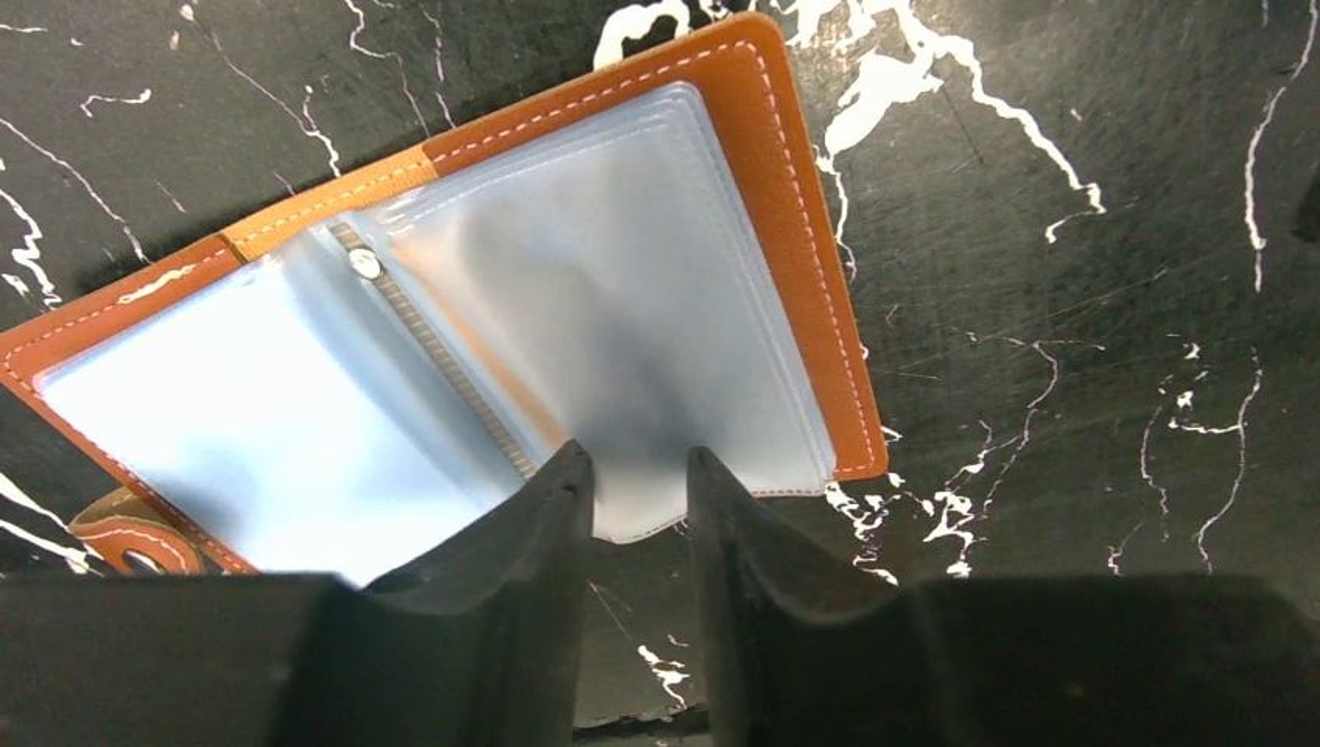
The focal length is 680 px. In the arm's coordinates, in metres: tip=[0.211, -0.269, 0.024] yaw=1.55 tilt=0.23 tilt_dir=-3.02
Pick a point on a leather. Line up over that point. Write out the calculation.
Leather: at (726, 58)
Spot straight below the gripper: (637, 460)
Error right in the image ≈ 0.014 m
Error up in the image ≈ 0.082 m
Image right, in the arm's axes = (cos(yaw), sin(yaw)) = (cos(1.55), sin(1.55)) = (0.021, 1.000)
Image up, in the arm's axes = (-sin(yaw), cos(yaw)) = (-1.000, 0.021)
Move = error right × image right + error up × image up = 0.014 × (0.021, 1.000) + 0.082 × (-1.000, 0.021) = (-0.082, 0.016) m
New position = tip + move = (0.211, -0.269) + (-0.082, 0.016) = (0.129, -0.253) m
Length of the move = √((-0.082)² + 0.016²) = 0.084 m
Lined up to begin with (within 0.02 m)? 0.084 ≥ 0.02, so no
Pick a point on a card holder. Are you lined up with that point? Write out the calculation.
Card holder: at (322, 385)
Spot straight below the gripper: (637, 460)
Error right in the image ≈ -0.061 m
Error up in the image ≈ 0.025 m
Image right, in the arm's axes = (cos(yaw), sin(yaw)) = (cos(1.55), sin(1.55)) = (0.021, 1.000)
Image up, in the arm's axes = (-sin(yaw), cos(yaw)) = (-1.000, 0.021)
Move = error right × image right + error up × image up = -0.061 × (0.021, 1.000) + 0.025 × (-1.000, 0.021) = (-0.026, -0.060) m
New position = tip + move = (0.211, -0.269) + (-0.026, -0.060) = (0.185, -0.329) m
Length of the move = √((-0.026)² + (-0.060)²) = 0.065 m
Lined up (within 0.02 m)? 0.065 ≥ 0.02, so no
